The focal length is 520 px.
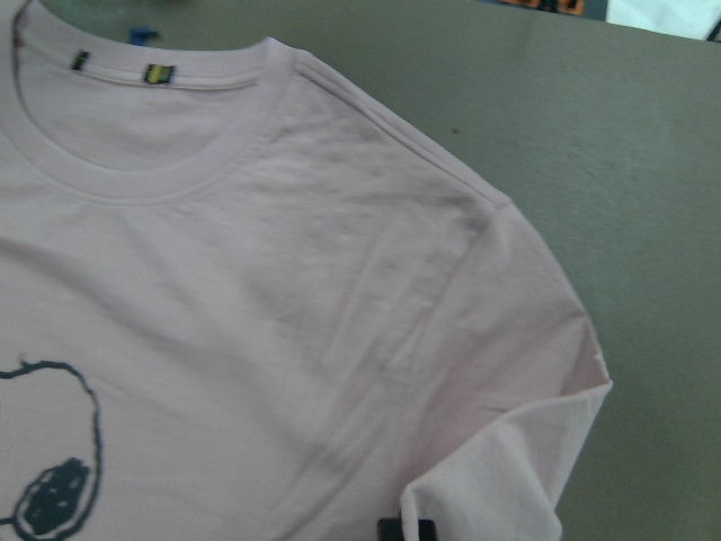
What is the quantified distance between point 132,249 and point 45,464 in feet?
0.353

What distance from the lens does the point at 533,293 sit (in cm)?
24.1

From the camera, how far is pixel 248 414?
237mm

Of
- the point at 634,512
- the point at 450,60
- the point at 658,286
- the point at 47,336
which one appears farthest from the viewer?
the point at 450,60

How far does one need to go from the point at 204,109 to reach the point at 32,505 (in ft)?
0.688

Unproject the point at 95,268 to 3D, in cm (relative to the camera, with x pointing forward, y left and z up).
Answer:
(26.4, 13.5, 0.0)

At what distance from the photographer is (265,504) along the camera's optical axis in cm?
22.5

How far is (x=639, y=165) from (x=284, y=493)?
225 millimetres

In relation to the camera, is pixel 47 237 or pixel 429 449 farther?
pixel 47 237

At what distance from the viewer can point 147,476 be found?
0.235 meters

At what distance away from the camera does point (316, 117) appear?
0.275 metres

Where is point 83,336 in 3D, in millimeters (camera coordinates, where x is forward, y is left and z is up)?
(255, 136, -33)

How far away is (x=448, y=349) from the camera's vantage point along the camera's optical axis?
0.237 metres

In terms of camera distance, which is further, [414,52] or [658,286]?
[414,52]

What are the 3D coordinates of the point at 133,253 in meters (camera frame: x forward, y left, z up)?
(0.264, 0.116, 0.008)

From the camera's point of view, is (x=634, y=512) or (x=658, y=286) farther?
(x=658, y=286)

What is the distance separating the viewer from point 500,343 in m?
0.236

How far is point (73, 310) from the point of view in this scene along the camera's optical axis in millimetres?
259

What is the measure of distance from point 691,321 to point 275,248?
0.194 metres

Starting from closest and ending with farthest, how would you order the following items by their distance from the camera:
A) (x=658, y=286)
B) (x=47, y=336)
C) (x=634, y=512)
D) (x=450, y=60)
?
(x=634, y=512), (x=658, y=286), (x=47, y=336), (x=450, y=60)

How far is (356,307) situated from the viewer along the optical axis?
24.7cm

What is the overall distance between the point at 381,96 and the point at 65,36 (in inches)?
7.49

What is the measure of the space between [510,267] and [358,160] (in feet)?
0.305
